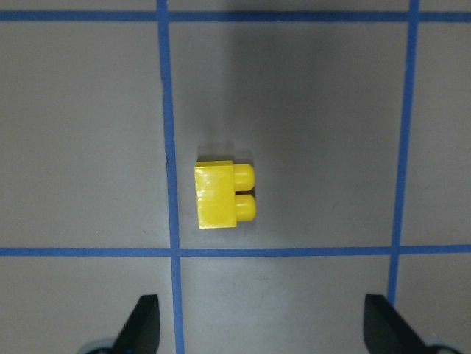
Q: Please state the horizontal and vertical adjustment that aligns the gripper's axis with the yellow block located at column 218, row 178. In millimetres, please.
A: left by 32mm, up by 38mm
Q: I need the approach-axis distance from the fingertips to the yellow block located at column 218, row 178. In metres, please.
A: approx. 0.168m
